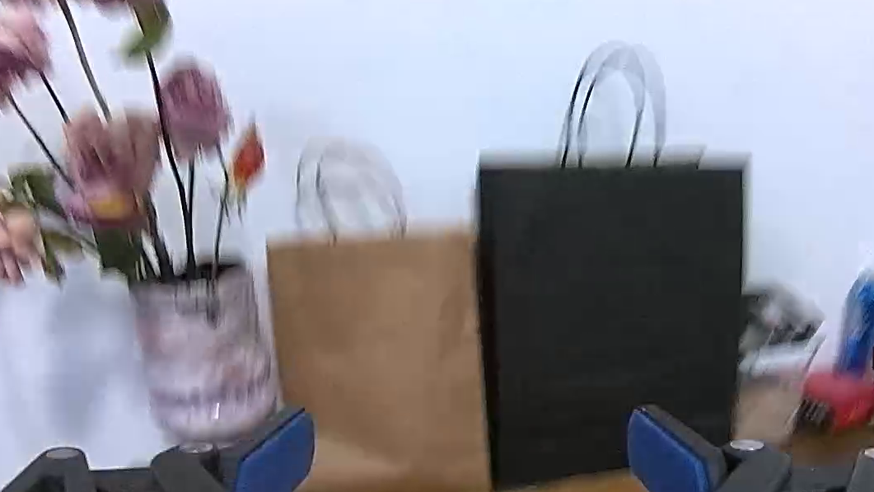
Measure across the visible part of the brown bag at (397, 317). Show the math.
True size ≈ 20.9 cm
Edge pixels: (272, 326), (476, 312)
Size in the image = √((476 - 272)² + (326 - 312)²) = 204 px
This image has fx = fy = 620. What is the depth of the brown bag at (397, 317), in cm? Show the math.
Distance from the camera = focal length · true size / size in the image = 620 · 20.9 / 204 = 63.5 cm
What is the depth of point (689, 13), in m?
0.624
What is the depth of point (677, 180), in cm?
54.8
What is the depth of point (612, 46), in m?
0.623
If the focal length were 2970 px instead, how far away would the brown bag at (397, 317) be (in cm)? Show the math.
Distance from the camera = focal length · true size / size in the image = 2970 · 20.9 / 204 = 304.3 cm
